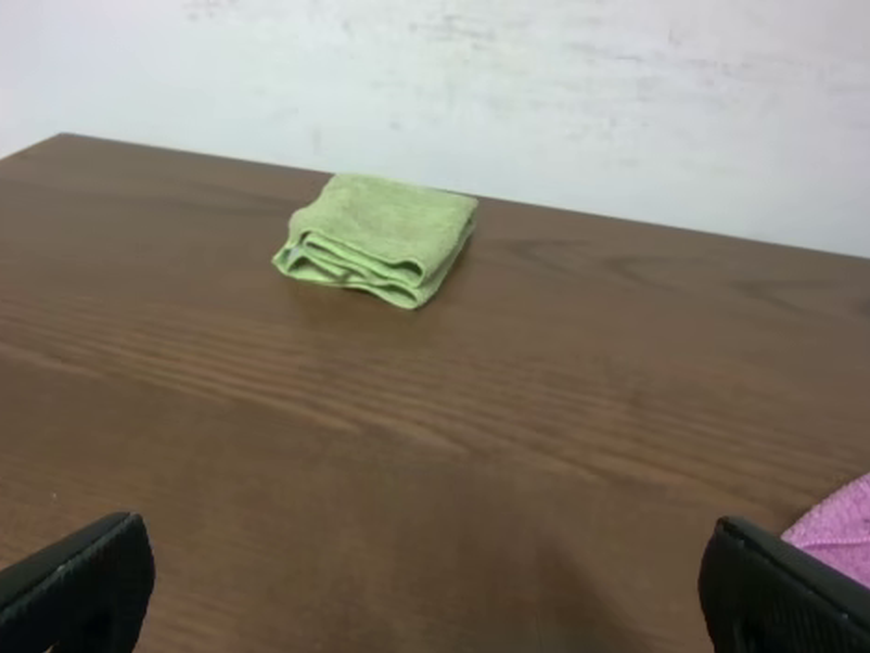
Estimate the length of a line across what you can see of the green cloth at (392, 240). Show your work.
Real size ≈ 13.0 cm
Endpoints: (293, 213), (454, 257)
Size in pixels = √((454 − 293)² + (257 − 213)²) = 167 px
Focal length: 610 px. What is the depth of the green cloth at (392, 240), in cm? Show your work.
Depth = focal length × real size / size in pixels = 610 × 13.0 / 167 = 47.5 cm
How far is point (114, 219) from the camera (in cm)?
52.2
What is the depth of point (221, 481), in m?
0.301
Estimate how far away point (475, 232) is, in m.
0.548
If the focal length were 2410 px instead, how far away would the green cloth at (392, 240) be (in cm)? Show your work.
Depth = focal length × real size / size in pixels = 2410 × 13.0 / 167 = 187.6 cm
